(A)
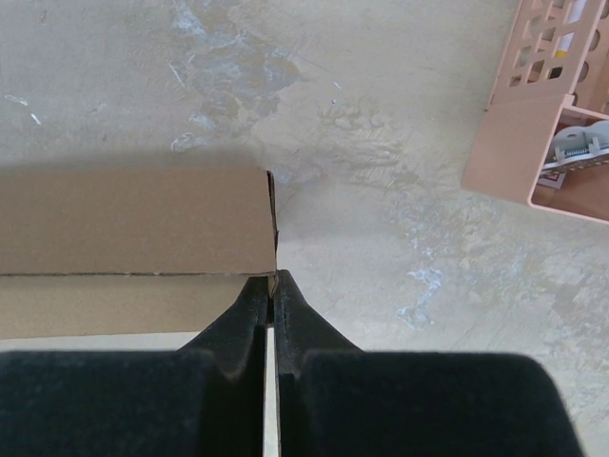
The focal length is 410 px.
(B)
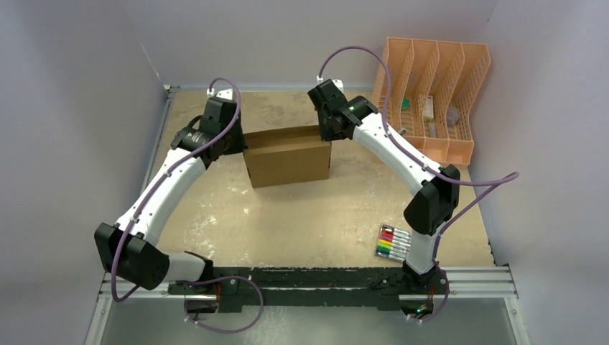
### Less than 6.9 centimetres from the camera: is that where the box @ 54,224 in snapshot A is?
no

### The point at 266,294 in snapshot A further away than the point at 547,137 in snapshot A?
no

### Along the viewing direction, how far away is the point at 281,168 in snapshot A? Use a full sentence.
In camera coordinates, the point at 281,168 in snapshot A has a depth of 33.4 centimetres.

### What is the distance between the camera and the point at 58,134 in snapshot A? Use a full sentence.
The point at 58,134 in snapshot A has a depth from the camera of 30.7 centimetres.

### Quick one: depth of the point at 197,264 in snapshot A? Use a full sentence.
Looking through the camera, the point at 197,264 in snapshot A is about 13.4 centimetres away.

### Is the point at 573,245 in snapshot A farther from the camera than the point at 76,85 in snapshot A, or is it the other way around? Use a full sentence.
Between the point at 573,245 in snapshot A and the point at 76,85 in snapshot A, the one lying at greater depth is the point at 573,245 in snapshot A.

